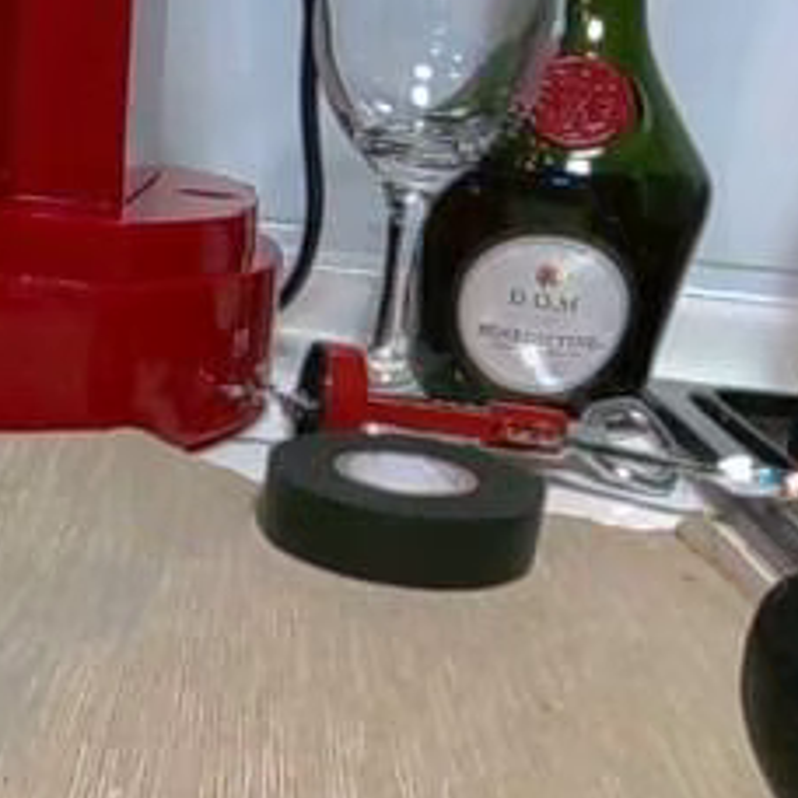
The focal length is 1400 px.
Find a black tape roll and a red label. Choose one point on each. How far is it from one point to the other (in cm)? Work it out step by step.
Black tape roll: at (404, 509), depth ≈ 31.6 cm
Red label: at (586, 103), depth ≈ 44.1 cm
Offset in the image plane ≈ 14.9 cm
Depth offset = 44.1 - 31.6 = 12.5 cm
Straight-line distance = sqrt(offset in the image plane^2 + depth offset^2) = sqrt(14.9^2 + 12.5^2) = 19.4 cm
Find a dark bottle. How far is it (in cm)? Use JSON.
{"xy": [561, 246], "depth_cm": 44.4}
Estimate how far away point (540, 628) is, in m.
0.30
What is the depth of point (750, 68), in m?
0.53
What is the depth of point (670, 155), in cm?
44.7
